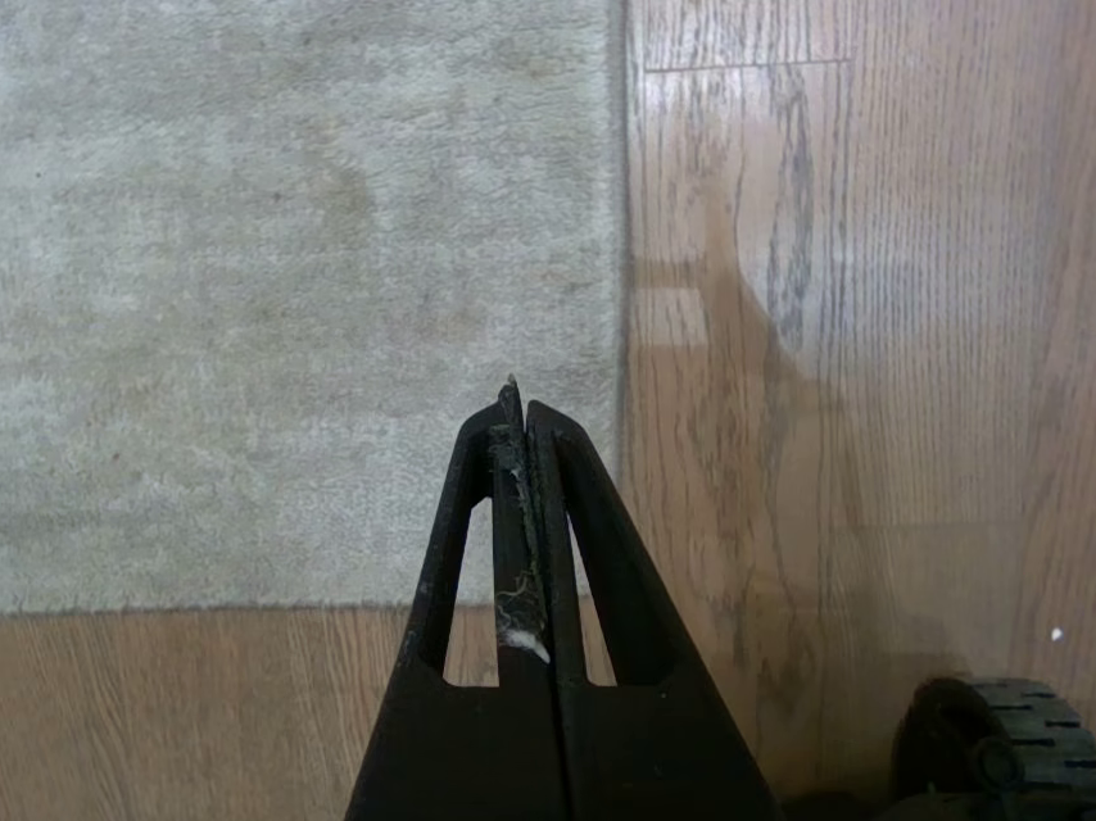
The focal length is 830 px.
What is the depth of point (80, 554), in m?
0.581
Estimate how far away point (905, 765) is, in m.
0.573
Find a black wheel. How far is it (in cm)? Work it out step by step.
Location: (992, 735)
Opposite edges: (895, 738), (1092, 736)
Span in the image = √((1092 - 895)² + (738 - 736)²) = 197 px
Physical span ≈ 12.5 cm
Distance = focal length × physical span / span in the image = 830 × 12.5 / 197 = 52.7 cm
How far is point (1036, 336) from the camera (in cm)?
53.2
